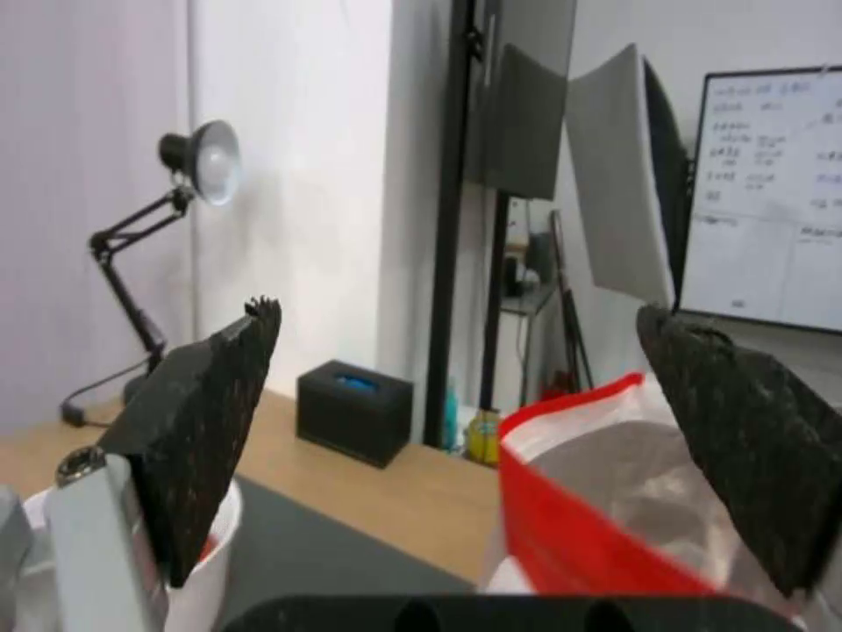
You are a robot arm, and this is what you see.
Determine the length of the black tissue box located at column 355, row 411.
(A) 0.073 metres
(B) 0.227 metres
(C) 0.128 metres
B
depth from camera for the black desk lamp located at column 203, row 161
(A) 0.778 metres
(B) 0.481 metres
A
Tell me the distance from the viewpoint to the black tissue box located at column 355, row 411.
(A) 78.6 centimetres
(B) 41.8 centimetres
A
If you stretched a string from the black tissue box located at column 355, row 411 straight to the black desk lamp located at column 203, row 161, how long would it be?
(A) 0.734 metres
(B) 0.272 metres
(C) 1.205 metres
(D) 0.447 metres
D
